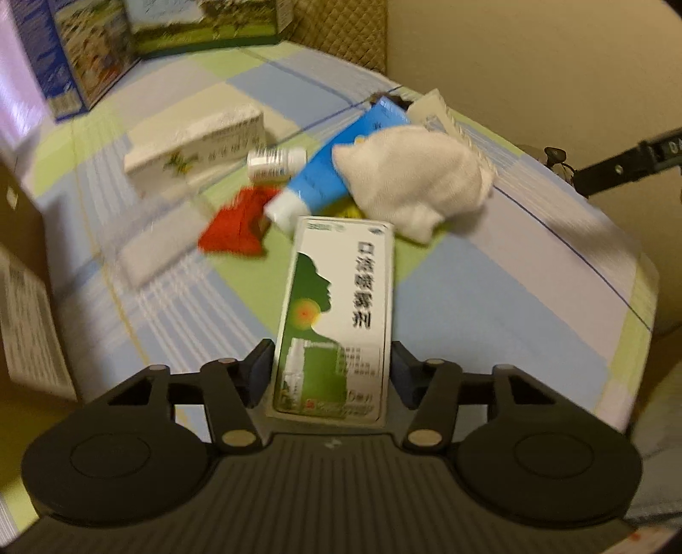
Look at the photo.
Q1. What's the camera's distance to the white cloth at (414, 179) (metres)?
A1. approximately 0.183 m

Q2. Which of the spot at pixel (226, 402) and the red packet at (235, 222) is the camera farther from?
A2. the red packet at (235, 222)

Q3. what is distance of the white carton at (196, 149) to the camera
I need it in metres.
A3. approximately 0.233 m

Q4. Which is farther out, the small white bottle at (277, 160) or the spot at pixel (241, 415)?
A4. the small white bottle at (277, 160)

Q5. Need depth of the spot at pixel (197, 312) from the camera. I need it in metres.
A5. approximately 0.190 m

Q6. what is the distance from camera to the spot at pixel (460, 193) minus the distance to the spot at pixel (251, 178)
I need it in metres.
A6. approximately -0.056 m

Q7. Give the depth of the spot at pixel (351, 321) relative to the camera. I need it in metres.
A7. approximately 0.144 m

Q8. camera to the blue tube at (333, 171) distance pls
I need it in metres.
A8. approximately 0.206 m

